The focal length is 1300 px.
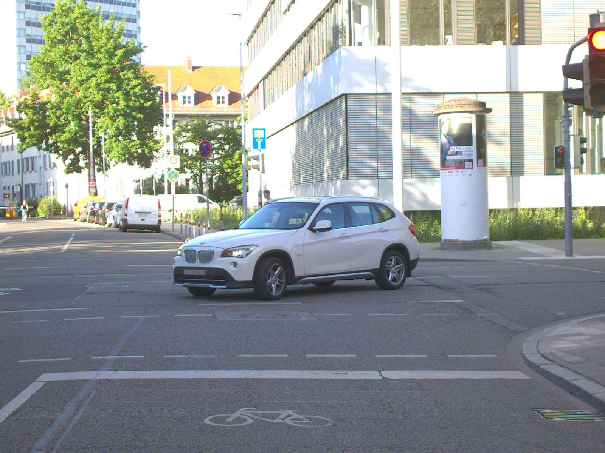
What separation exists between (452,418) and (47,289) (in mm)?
14415

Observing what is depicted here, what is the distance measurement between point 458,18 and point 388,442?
45286 millimetres

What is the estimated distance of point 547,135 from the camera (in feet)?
157

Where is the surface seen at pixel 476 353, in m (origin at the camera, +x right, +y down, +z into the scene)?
(1.77, 1.29, 13.15)

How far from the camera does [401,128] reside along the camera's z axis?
47197 millimetres

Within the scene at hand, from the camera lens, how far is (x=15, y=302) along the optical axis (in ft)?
64.7

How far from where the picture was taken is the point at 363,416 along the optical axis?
9.44 meters

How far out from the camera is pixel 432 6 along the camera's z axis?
5213 cm

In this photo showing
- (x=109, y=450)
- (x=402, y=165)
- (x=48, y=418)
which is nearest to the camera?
(x=109, y=450)

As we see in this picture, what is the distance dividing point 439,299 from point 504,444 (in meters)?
10.8

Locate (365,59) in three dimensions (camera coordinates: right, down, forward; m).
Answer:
(2.30, -6.04, 46.89)

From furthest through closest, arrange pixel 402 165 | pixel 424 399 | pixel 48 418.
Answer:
pixel 402 165 > pixel 424 399 > pixel 48 418

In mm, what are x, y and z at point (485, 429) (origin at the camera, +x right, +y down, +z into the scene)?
(1281, 1408, 9061)

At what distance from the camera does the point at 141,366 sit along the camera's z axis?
1204cm

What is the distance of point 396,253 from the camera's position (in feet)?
68.6

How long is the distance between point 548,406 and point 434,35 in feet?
141

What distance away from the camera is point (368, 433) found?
344 inches

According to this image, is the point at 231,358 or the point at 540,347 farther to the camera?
the point at 540,347

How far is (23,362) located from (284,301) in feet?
23.1

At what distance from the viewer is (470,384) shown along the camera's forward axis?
36.6 ft

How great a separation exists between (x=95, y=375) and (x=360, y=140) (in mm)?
35939

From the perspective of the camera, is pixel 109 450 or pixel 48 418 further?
pixel 48 418

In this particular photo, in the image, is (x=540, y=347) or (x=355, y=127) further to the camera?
(x=355, y=127)
